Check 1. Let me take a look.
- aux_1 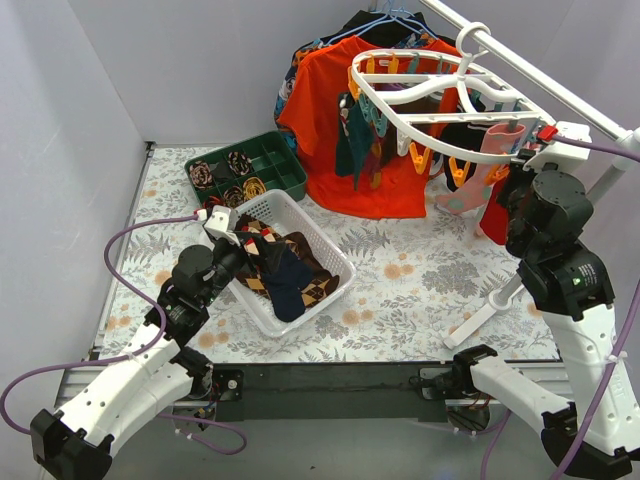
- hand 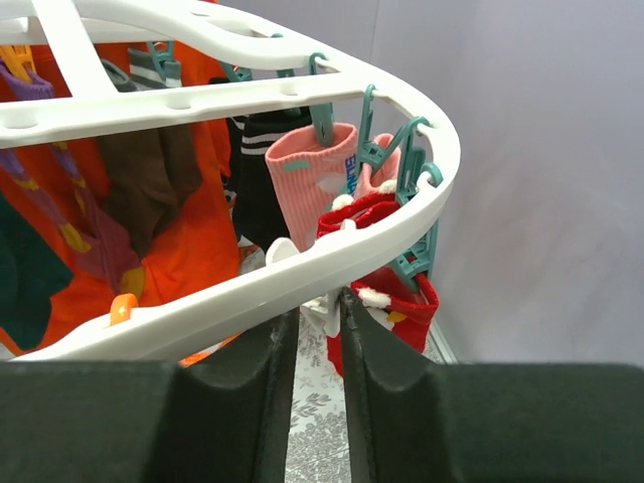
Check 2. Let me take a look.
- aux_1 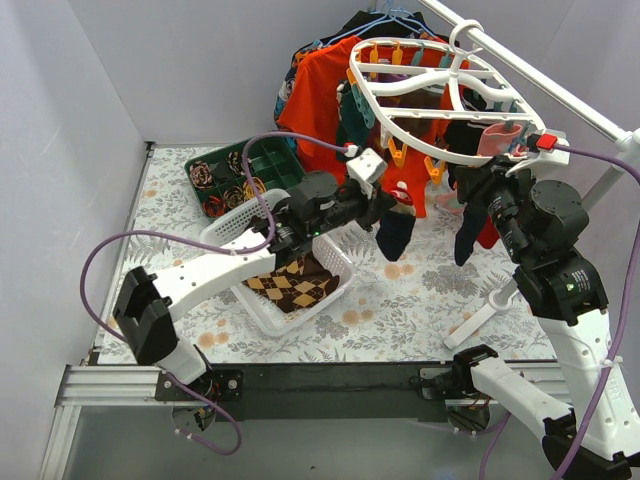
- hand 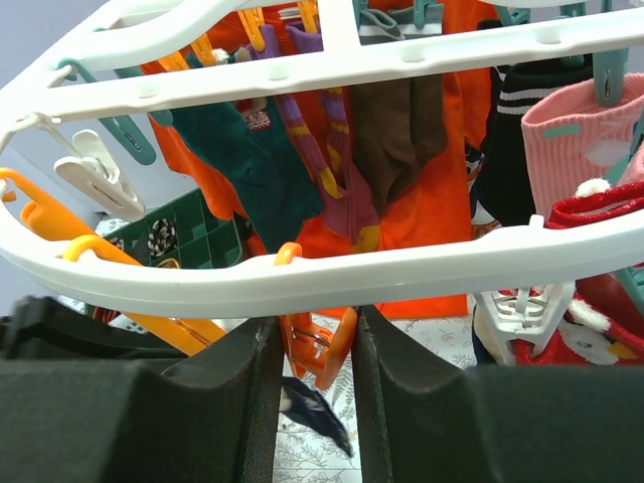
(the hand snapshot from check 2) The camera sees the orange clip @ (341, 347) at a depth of 4.9 in.
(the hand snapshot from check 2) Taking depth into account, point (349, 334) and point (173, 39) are 7.9 in apart.
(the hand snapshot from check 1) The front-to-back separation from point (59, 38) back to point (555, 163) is 7.4 in.
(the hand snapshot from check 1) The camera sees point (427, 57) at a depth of 20.0 in.
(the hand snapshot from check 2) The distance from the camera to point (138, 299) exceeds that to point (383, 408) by 1.5 in.
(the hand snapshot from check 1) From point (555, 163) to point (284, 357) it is 14.2 in.
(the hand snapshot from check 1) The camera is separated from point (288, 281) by 4.5 in.
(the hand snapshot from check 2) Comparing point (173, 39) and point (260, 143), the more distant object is point (260, 143).
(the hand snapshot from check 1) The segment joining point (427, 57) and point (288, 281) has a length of 19.3 in.
